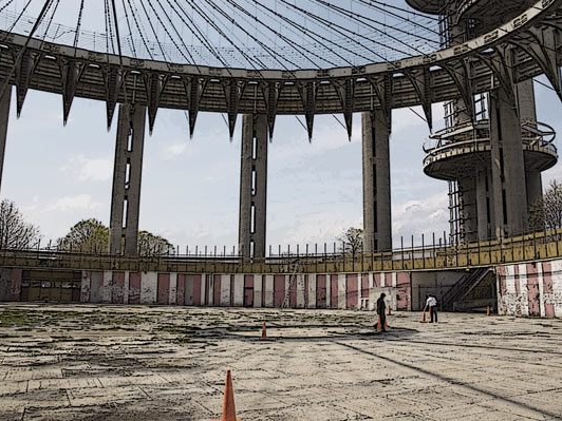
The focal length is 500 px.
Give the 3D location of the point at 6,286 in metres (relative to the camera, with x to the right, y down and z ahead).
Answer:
(-26.74, 7.42, 49.24)

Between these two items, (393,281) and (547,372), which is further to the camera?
(393,281)

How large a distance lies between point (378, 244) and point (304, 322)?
29148mm

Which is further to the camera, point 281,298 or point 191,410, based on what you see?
point 281,298

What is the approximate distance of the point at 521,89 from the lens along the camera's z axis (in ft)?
202

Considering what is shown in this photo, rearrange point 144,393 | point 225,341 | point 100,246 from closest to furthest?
point 144,393 < point 225,341 < point 100,246

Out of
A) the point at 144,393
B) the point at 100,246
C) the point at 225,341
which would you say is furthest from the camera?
the point at 100,246

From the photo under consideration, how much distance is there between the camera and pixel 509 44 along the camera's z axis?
47.0 meters

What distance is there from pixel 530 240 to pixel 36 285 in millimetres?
46096

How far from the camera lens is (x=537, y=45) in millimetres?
43932

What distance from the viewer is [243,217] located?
59991 millimetres

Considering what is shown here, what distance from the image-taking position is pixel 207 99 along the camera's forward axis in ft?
202

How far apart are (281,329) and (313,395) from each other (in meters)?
14.8

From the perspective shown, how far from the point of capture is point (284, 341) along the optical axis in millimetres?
17875

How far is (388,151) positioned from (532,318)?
96.9 feet

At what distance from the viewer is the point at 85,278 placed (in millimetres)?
51851

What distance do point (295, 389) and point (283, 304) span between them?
43761 millimetres

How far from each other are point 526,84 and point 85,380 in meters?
65.1

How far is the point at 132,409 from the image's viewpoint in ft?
24.9

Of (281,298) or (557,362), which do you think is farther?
(281,298)

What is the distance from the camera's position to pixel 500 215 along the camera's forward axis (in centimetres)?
4901

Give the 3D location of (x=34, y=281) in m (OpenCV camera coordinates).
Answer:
(-24.79, 7.11, 50.68)

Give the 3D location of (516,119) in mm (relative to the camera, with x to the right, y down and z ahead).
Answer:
(23631, -9134, 49855)
